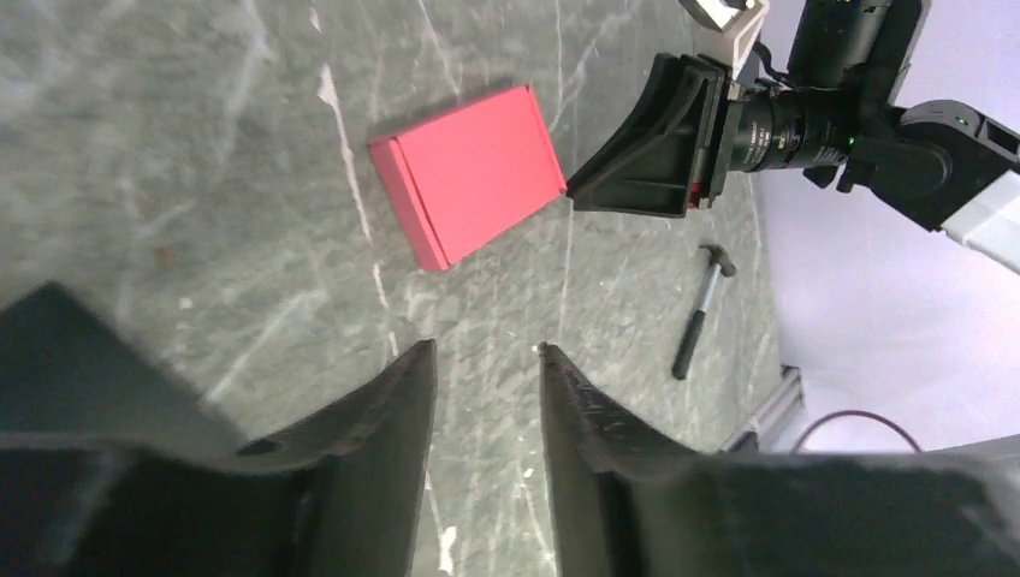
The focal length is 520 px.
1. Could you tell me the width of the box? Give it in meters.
0.08 m
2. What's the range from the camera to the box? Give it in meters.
0.33 m
